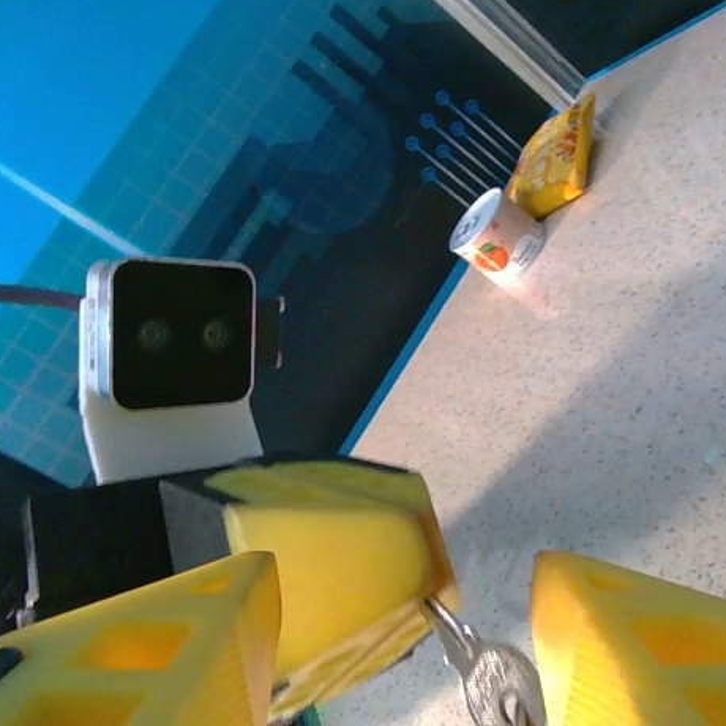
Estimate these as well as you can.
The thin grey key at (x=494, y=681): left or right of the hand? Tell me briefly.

Looks like right.

